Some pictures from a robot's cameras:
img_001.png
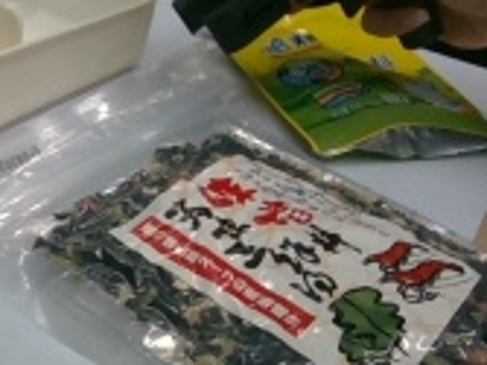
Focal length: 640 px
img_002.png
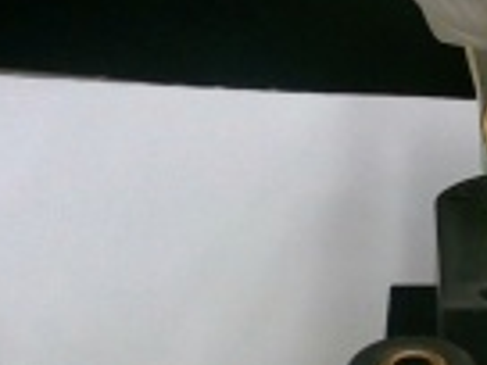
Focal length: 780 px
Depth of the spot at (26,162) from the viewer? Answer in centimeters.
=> 37.3cm
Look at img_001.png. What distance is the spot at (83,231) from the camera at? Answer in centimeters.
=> 24.9cm
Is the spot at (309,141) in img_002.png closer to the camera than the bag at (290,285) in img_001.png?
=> no
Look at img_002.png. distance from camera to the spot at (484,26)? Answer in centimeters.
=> 9.8cm
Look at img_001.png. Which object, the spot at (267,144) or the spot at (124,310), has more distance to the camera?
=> the spot at (267,144)
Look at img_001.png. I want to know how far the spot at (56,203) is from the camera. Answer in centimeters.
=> 28.7cm
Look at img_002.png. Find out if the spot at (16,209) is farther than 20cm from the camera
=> yes
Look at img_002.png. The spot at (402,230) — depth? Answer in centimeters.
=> 31.7cm
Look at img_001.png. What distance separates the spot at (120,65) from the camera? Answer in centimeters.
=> 40.4cm
